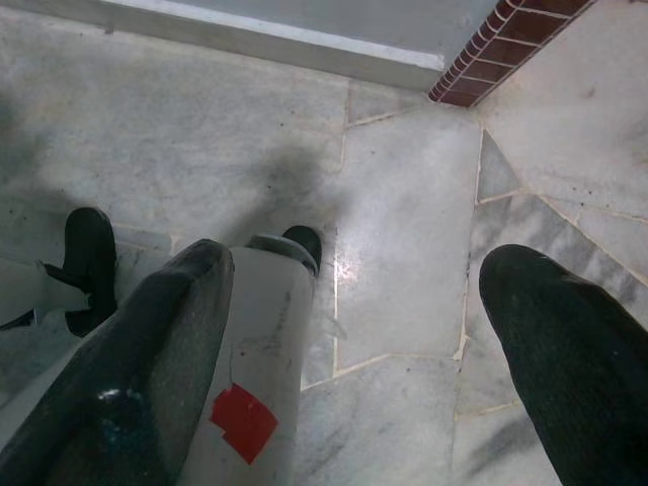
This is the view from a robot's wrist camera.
[request] the camera and the surface at (194, 209) less than 1 metre apart?
[reply] Yes
[request] Say how far the surface at (182, 183) is from the surface at (409, 239). Measure in metres. Leave out the unit.
[reply] 0.354
[request] Could you estimate how far the surface at (545, 117) is from the camera? Measure in metres. Leave out the unit.
[reply] 0.611
[request] Where along the depth axis is the surface at (182, 183), counting from the camera? Measure in metres. Leave out the unit.
[reply] 0.614
